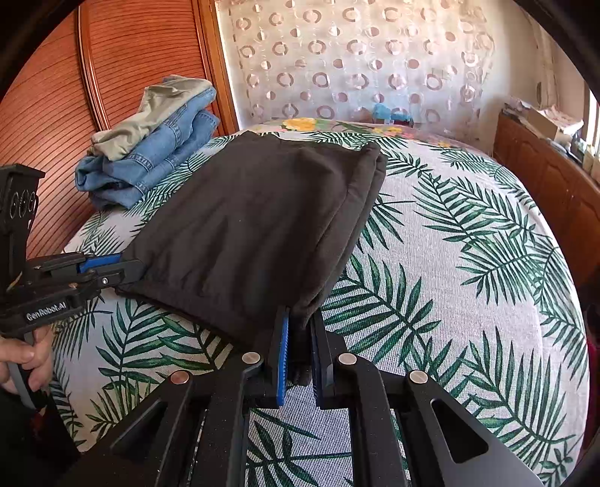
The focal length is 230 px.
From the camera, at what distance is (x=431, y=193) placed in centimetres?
21.9

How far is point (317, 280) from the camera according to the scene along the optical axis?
0.136 meters

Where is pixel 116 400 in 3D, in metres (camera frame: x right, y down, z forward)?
(-0.127, 0.099, 0.113)

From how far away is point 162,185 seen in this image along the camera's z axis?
0.326 metres

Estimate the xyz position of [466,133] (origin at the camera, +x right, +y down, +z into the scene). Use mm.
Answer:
(1424, -1049, 1495)

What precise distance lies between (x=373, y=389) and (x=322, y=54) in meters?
2.202

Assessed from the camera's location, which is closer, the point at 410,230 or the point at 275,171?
the point at 410,230

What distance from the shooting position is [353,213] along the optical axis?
0.174 meters

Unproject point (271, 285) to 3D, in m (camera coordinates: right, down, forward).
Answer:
(-0.016, 0.017, 0.154)

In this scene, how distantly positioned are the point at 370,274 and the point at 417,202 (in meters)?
0.104

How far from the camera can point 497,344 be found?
10.8 centimetres

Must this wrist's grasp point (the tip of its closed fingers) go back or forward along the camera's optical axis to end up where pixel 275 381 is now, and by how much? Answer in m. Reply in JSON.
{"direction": "back", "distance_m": 0.057}

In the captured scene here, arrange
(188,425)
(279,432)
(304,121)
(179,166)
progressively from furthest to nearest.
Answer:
(304,121) > (179,166) > (279,432) > (188,425)

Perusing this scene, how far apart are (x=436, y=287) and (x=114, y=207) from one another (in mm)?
446

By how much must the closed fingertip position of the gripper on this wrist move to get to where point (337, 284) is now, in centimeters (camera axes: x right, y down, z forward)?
(2.5, -2.0, 2.8)

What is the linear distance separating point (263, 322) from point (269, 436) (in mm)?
67

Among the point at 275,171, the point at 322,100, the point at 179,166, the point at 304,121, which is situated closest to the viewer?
the point at 275,171

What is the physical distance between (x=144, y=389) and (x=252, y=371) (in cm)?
10.8

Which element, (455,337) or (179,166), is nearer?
(455,337)

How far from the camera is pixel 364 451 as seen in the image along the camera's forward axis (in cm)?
4.2

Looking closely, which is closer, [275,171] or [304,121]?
[275,171]

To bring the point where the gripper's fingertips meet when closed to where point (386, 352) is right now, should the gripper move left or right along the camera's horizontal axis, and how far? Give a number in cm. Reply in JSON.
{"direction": "right", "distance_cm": 4.7}

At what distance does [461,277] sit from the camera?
0.481 ft

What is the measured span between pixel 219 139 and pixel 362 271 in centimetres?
41.6

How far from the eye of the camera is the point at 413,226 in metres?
0.187

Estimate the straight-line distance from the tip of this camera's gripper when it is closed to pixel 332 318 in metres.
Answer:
0.023

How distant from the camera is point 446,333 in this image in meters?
0.122
